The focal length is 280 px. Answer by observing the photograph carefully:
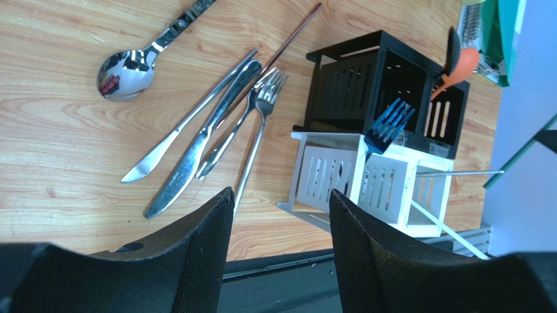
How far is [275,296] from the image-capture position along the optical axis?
412 millimetres

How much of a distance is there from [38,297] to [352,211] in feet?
0.31

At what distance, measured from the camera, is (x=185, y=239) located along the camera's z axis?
0.264ft

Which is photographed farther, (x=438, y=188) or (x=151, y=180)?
(x=438, y=188)

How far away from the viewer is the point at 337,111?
336 mm

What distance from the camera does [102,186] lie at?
0.28 m

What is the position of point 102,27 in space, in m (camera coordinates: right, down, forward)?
(-0.173, -0.127, 0.269)

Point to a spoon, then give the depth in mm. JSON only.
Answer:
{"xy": [124, 73], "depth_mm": 253}

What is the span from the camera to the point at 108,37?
27.2 cm

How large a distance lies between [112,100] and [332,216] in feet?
0.76

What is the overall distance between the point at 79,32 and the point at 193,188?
18.9 cm

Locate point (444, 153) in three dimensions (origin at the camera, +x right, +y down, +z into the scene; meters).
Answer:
(0.213, -0.008, 0.368)

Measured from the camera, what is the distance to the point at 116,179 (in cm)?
29.0

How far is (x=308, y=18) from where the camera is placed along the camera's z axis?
15.24 inches

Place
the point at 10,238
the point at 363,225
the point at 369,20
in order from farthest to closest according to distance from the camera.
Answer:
1. the point at 369,20
2. the point at 10,238
3. the point at 363,225

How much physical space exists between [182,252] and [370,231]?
0.185 feet

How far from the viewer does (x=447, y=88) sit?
14.91 inches

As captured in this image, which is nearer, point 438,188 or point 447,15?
point 438,188
